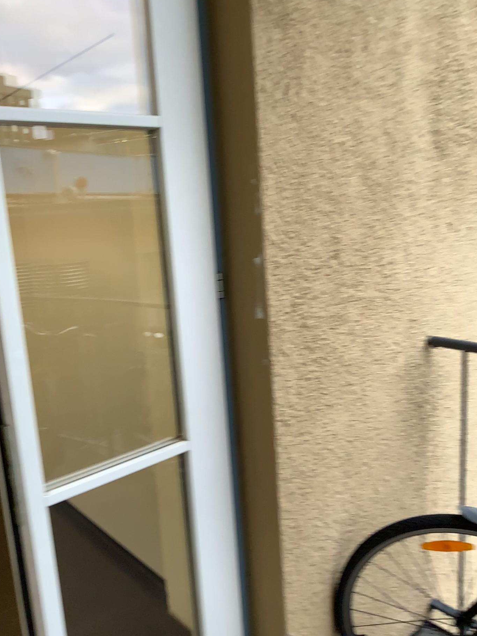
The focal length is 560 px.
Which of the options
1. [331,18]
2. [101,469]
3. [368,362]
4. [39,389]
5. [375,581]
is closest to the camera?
[101,469]

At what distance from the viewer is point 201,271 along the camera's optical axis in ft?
4.57

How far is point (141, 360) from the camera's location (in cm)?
206

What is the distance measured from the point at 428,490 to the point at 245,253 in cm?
116

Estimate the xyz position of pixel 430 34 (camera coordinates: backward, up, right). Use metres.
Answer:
(-1.67, 0.87, 0.59)

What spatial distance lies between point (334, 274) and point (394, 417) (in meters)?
0.56

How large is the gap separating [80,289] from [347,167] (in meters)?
1.38

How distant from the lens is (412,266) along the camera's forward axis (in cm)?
174

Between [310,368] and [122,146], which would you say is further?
[122,146]

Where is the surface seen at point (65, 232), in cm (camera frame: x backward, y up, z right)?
(-244, 38, -76)

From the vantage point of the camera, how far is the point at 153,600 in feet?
7.22

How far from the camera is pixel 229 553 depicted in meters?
1.56

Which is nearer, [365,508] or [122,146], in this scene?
[365,508]

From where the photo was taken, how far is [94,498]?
2.71 metres

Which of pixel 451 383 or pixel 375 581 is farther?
pixel 451 383

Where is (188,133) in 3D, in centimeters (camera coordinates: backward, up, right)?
(-132, 44, -12)

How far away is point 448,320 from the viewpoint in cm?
192

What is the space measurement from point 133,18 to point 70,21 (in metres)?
0.86

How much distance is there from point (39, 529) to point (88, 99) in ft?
5.03

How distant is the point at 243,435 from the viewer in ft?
4.91

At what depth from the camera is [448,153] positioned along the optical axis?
1819mm

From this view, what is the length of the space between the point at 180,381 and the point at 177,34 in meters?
0.82

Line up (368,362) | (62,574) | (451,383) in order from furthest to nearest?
(62,574), (451,383), (368,362)
